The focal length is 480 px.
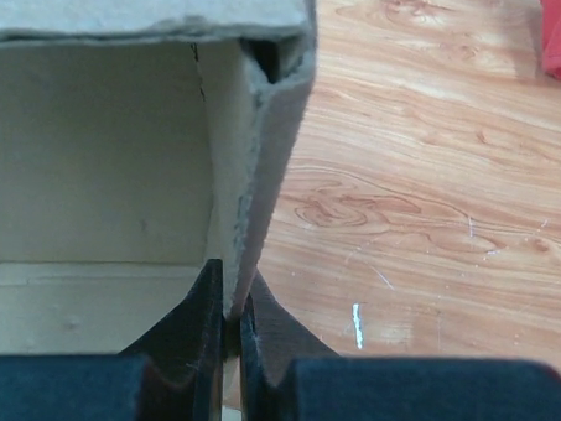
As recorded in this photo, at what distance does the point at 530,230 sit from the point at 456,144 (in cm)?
7.5

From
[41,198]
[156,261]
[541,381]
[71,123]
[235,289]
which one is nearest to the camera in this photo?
[541,381]

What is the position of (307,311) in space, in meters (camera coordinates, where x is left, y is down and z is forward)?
(-0.016, 0.060, 0.288)

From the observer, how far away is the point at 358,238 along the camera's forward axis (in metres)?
0.310

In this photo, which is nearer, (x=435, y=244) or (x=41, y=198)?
(x=41, y=198)

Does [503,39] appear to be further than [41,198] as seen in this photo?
Yes

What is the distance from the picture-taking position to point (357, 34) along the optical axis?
1.230 feet

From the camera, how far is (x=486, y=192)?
0.337 metres

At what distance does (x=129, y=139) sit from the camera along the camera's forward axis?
0.172m

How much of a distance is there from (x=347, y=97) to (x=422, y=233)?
0.362 ft

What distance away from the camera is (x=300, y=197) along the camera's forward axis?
12.41 inches

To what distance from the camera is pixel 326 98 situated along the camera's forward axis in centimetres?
34.8

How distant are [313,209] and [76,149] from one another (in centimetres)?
17.0

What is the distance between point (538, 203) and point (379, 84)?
135mm

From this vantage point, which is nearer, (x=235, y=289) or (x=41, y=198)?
(x=235, y=289)

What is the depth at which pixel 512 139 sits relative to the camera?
0.357 metres

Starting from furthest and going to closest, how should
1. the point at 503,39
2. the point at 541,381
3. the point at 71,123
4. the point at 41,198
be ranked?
1. the point at 503,39
2. the point at 41,198
3. the point at 71,123
4. the point at 541,381

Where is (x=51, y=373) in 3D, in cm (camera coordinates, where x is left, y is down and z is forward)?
(1.6, 1.1, 3.2)

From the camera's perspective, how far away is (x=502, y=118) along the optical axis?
14.28 inches

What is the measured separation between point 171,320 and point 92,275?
155mm

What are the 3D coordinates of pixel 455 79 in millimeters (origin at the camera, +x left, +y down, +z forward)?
(-130, -98, 371)

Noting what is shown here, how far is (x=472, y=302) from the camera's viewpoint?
305 mm

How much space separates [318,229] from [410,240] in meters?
0.059
